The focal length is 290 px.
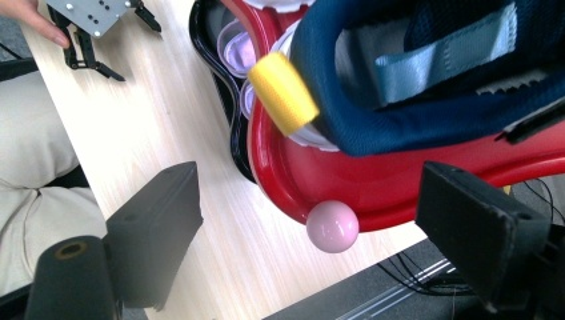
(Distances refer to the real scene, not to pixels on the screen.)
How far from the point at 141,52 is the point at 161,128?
0.122 m

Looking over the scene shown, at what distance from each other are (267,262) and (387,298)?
1028mm

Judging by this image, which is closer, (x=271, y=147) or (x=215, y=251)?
(x=271, y=147)

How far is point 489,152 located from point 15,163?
0.682 m

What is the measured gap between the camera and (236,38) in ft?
1.177

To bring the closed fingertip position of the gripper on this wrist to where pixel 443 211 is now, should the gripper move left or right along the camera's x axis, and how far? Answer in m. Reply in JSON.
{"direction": "right", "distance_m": 0.039}

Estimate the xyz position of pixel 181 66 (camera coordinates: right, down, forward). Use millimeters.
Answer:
(-161, -150, 465)

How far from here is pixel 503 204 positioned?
0.224ft

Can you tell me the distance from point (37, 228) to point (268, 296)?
424mm

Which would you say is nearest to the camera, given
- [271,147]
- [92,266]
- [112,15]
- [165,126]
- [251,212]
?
[92,266]

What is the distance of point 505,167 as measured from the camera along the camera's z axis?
6.56 inches

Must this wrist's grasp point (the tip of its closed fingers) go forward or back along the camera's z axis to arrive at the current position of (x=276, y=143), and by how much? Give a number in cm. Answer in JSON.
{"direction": "forward", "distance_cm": 8.3}

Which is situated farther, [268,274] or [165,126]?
[268,274]

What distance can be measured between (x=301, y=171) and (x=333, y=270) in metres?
0.402

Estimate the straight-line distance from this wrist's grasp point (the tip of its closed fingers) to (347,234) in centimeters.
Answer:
7.3

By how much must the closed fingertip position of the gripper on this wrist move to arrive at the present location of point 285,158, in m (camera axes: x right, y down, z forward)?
(-0.006, -0.008, 0.088)

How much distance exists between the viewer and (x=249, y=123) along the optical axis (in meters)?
0.200

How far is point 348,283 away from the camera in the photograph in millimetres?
1259

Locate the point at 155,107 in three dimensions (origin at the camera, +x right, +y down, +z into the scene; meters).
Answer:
(-0.202, -0.083, 0.462)

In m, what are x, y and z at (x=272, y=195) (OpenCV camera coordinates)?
(-0.006, 0.024, 0.196)

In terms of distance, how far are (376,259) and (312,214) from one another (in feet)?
1.458

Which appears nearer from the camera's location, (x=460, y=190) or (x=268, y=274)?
(x=460, y=190)

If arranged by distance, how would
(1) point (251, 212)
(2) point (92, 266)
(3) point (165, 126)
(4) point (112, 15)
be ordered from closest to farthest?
(2) point (92, 266) → (4) point (112, 15) → (3) point (165, 126) → (1) point (251, 212)

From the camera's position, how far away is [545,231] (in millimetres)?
62

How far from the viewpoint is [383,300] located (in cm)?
129.4

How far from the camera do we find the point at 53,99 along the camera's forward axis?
0.430 m

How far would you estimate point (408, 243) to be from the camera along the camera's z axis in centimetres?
57.0
